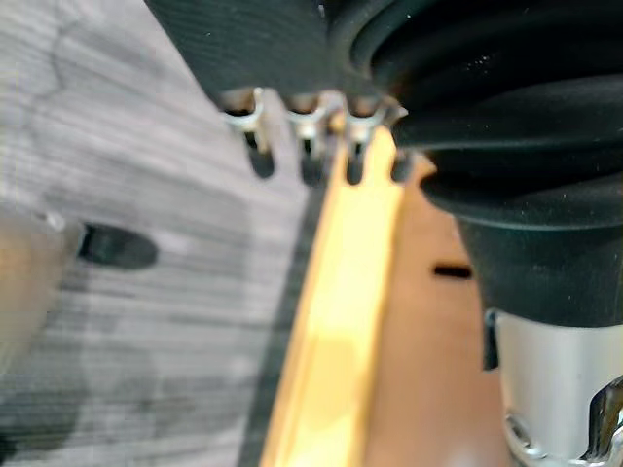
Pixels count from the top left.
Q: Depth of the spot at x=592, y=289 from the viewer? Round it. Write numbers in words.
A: Seven centimetres
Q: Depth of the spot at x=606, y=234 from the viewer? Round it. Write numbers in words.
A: Six centimetres
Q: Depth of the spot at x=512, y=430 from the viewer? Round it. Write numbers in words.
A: Thirteen centimetres
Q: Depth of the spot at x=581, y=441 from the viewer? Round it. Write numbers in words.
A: Eleven centimetres
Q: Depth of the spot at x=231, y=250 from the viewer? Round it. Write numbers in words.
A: Sixty-two centimetres
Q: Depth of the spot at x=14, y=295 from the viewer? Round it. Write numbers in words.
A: Twelve centimetres
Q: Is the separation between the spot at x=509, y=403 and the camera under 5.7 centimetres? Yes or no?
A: No
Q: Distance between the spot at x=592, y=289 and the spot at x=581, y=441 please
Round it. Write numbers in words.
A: Nine centimetres
